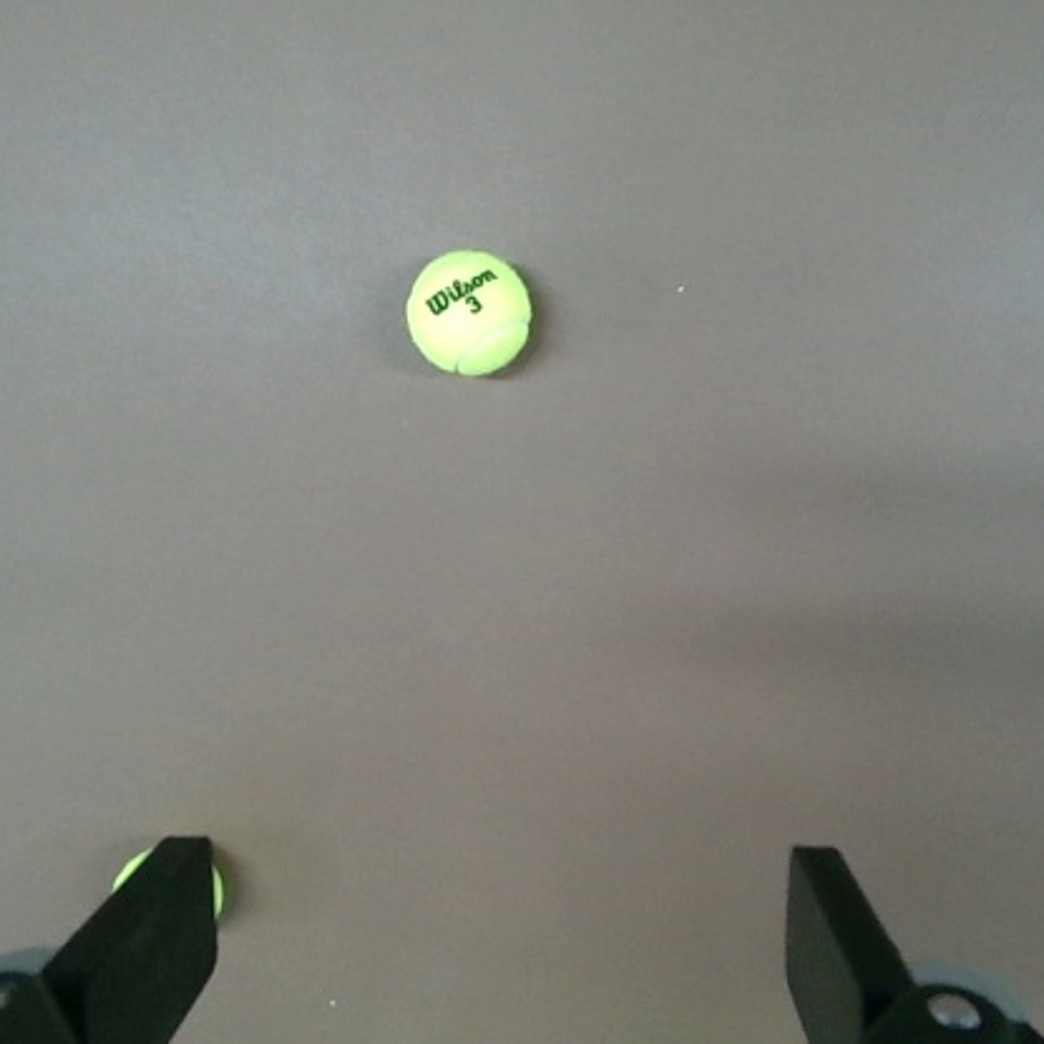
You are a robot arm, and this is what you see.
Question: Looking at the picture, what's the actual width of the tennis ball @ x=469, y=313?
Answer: In reality, the tennis ball @ x=469, y=313 is 6.6 centimeters wide.

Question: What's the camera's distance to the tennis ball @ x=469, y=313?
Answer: The range from the camera to the tennis ball @ x=469, y=313 is 52.3 centimeters.

